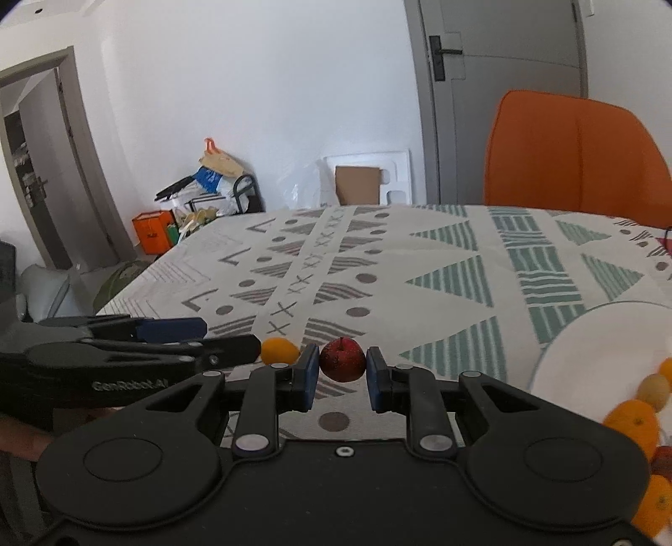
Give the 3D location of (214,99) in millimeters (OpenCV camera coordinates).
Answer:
(-784, -1069, 1539)

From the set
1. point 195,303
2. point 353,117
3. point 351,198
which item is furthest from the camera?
point 351,198

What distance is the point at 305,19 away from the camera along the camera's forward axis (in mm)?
1174

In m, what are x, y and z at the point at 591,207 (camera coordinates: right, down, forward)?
(0.526, -0.150, 0.504)

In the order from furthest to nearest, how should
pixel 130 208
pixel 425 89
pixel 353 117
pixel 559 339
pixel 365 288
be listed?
1. pixel 130 208
2. pixel 353 117
3. pixel 425 89
4. pixel 365 288
5. pixel 559 339

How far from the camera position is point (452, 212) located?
375mm

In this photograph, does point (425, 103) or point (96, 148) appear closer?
point (425, 103)

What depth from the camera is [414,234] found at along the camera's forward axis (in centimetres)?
33.9

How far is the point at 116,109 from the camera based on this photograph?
66.58 inches

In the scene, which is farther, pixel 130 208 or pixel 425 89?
pixel 130 208

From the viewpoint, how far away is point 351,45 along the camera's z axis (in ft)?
3.996

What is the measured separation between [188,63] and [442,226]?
1.971 m

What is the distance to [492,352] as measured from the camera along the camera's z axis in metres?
0.193

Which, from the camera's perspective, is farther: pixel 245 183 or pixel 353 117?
pixel 245 183

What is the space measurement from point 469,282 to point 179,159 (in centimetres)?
217.6

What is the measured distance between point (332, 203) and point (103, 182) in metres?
1.953

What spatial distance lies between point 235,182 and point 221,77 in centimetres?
66.5

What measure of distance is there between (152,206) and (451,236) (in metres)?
2.529

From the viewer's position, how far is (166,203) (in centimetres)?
192.3

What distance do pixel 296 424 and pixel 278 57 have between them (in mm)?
1734

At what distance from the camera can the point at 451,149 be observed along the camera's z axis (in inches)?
54.77

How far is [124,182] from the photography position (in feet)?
6.678

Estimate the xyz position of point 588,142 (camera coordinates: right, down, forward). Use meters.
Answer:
(0.514, -0.287, 0.467)
